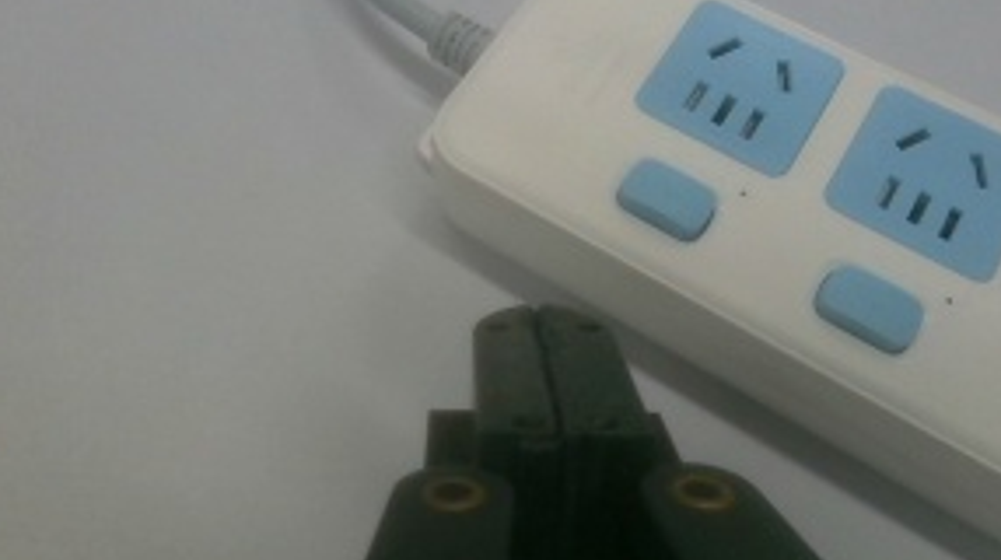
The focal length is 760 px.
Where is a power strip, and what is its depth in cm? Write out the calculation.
Pixel: (918, 274)
Edges: (786, 415), (961, 104)
Size in the image = √((961 - 786)² + (415 - 104)²) = 357 px
Real size ≈ 7.3 cm
Distance from the camera = focal length · real size / size in the image = 760 · 7.3 / 357 = 15.5 cm
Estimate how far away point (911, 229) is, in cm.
14.6
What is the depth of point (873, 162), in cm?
15.1
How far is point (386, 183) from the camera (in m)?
0.186
